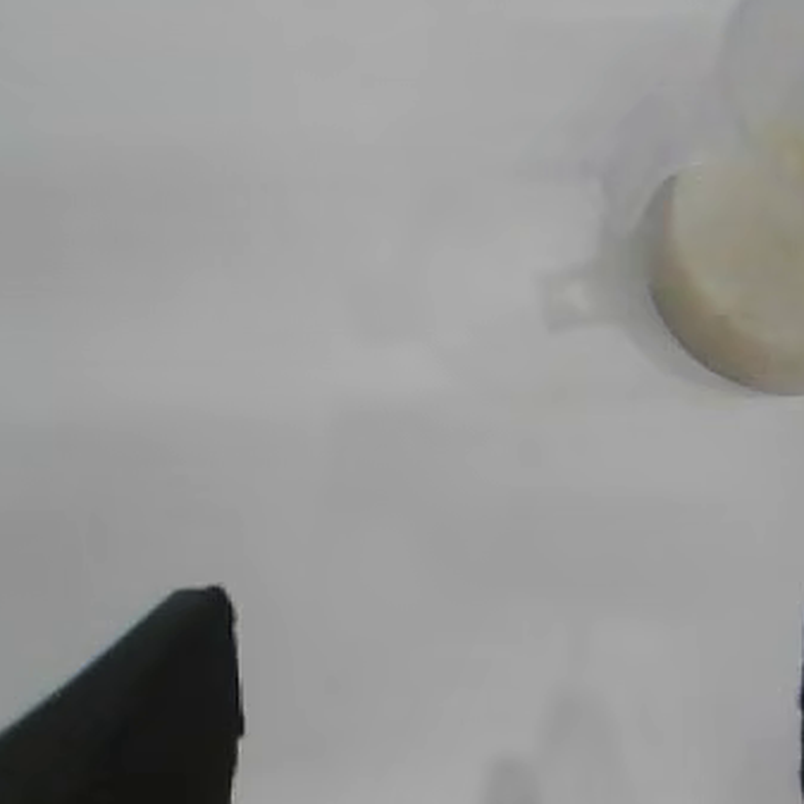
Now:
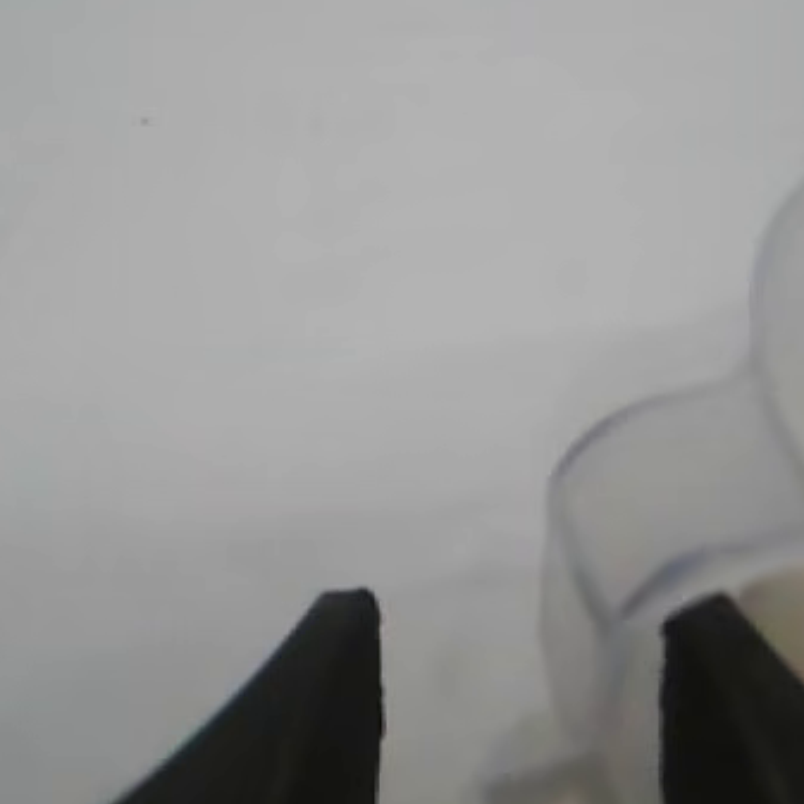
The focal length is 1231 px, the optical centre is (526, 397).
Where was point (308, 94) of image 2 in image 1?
out of view
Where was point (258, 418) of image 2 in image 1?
[409, 45]
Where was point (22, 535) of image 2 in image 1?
[271, 94]
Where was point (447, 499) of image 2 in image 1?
[522, 115]
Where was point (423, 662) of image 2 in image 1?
[505, 203]
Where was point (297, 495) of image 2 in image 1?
[434, 97]
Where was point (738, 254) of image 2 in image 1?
out of view
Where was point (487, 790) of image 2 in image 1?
[537, 272]
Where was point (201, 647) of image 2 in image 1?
[382, 176]
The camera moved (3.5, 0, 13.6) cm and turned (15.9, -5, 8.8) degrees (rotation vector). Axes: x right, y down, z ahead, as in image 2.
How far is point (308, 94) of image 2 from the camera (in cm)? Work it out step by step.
Match in image 1: out of view, so can't triangulate
Depth by eye: about 26.2 cm
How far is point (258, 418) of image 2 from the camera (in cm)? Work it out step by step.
Match in image 1: (409, 45)
Lens distortion: small
Corrected for the turn = (409, 45) rotated by (-15.9, 5, -8.8) degrees = (495, 408)
Shift in x = 495 - 258 = 237 px
Pixels from centre = 495 - 526 = -31 px
Depth = (focal length * move right - pixels from centre * move ahead) / shift = (1231 * 3.5 - (-31) * 13.6) / 237 = (4308.5 - (-421.6)) / 237 = 4730.1 / 237 = 20.0 cm
